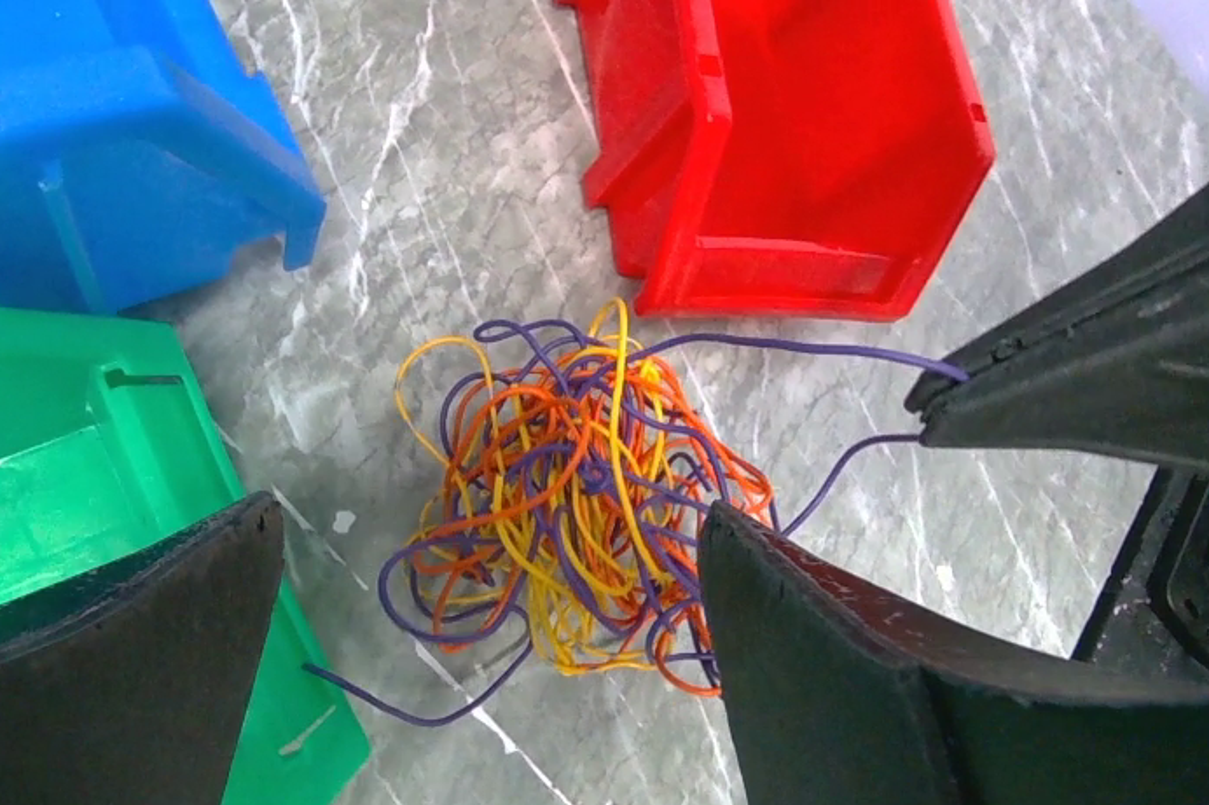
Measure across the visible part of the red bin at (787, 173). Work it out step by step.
Physical size ≈ 13.4 cm
Edge pixels: (596, 160), (993, 160)
Size in pixels = 993 - 596 = 397 px
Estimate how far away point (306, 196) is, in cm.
17.7
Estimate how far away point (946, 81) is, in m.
0.26
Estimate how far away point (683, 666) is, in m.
0.26
